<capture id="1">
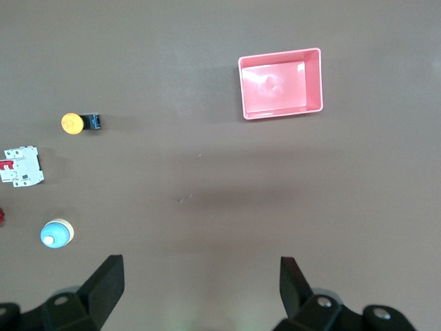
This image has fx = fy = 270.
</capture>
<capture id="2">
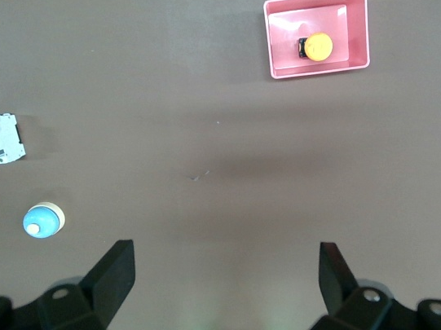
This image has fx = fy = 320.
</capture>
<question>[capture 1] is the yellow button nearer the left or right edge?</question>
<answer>left</answer>
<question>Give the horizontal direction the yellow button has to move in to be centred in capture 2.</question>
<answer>left</answer>
